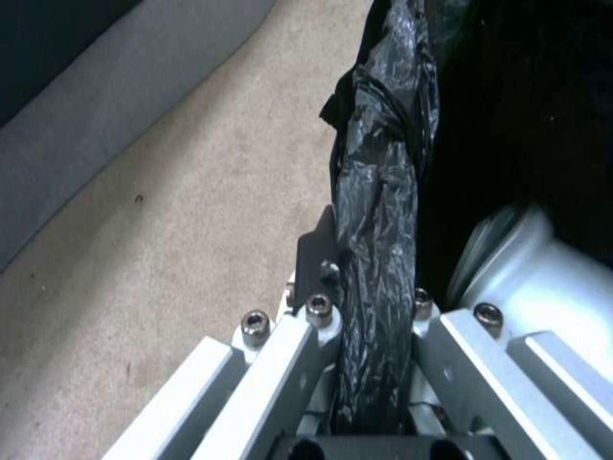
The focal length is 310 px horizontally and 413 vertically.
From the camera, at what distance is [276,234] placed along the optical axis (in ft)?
1.58

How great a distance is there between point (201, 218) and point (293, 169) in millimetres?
168

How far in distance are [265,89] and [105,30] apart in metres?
0.29

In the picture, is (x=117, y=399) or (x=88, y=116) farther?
(x=88, y=116)

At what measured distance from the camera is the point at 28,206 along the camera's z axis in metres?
0.55

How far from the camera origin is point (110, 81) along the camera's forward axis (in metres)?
0.58

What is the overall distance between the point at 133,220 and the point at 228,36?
39.6 centimetres

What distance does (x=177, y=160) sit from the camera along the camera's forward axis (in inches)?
24.02

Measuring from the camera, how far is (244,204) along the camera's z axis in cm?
52.3

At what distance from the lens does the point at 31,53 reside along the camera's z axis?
44.3 centimetres

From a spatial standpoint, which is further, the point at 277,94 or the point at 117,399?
the point at 277,94

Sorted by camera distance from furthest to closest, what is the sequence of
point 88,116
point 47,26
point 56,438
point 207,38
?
point 207,38 > point 88,116 > point 47,26 > point 56,438

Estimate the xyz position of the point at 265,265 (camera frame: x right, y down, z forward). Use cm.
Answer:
(-5.9, 3.6, 45.8)

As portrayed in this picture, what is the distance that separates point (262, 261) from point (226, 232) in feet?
0.27

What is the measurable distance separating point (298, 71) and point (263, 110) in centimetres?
11.0

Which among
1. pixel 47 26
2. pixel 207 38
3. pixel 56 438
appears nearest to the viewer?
pixel 56 438

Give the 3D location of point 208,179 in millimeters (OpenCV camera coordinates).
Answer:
(-176, -72, 567)

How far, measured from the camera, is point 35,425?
1.320 ft

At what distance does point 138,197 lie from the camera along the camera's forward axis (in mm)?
579

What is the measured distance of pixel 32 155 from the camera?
1.728ft

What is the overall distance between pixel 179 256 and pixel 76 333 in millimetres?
169

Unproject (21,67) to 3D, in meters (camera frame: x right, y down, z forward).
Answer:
(-0.403, -0.176, 0.438)

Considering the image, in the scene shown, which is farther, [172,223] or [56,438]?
[172,223]
